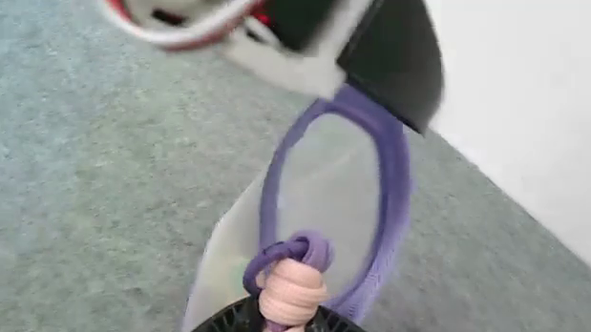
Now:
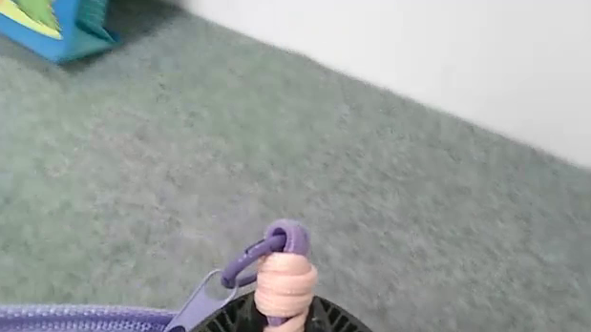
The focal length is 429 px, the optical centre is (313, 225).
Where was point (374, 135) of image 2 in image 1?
[453, 196]
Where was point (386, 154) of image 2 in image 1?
[458, 214]
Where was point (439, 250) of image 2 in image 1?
[480, 307]
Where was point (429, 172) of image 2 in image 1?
[490, 243]
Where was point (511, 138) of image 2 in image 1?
[566, 246]
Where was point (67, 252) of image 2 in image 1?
[184, 179]
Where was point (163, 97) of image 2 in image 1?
[294, 98]
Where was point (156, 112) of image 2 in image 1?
[285, 106]
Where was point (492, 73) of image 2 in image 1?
[571, 186]
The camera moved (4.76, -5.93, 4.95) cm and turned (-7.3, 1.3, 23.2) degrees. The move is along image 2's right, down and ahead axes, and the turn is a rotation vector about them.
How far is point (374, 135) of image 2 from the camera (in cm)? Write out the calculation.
Same point in image 1: (453, 196)
Lens distortion: small
Without the rotation = (453, 196) rotated by (7.3, -1.3, -23.2) degrees = (412, 90)
Parallax in y = 90 - 135 = -45 px
Pixels from centre = 90 - 225 = -135 px
Depth = (focal length × move down - pixels from centre × move ahead) / parallax = (429 × (-5.93) - (-135) × 4.95) / (-45) = (-2543.97 - (-668.25)) / (-45) = -1875.72 / (-45) = 41.7 cm
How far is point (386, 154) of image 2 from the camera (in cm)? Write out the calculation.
Same point in image 1: (458, 214)
Lens distortion: small
Without the rotation = (458, 214) rotated by (7.3, -1.3, -23.2) degrees = (423, 105)
Parallax in y = 105 - 154 = -49 px
Pixels from centre = 105 - 225 = -120 px
Depth = (focal length × move down - pixels from centre × move ahead) / parallax = (429 × (-5.93) - (-120) × 4.95) / (-49) = (-2543.97 - (-594)) / (-49) = -1949.97 / (-49) = 39.8 cm
